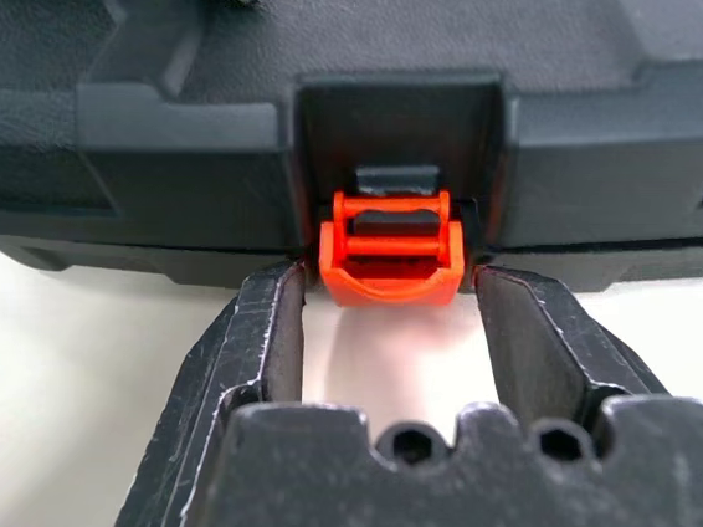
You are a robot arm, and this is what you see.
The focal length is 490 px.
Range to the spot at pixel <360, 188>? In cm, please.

9.3 centimeters

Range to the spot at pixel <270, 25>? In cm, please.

9.2 centimeters

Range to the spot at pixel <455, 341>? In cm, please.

11.4 centimeters

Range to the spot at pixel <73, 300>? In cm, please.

13.0 centimeters

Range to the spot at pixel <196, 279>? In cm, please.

12.3 centimeters

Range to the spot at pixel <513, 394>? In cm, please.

8.9 centimeters

